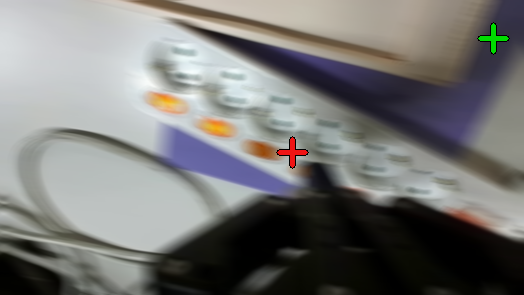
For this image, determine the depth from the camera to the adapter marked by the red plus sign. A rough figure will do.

The depth is 23 cm.

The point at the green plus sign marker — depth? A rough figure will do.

About 22 cm from the camera.

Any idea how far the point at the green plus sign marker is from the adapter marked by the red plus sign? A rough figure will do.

They're about 17 cm apart.

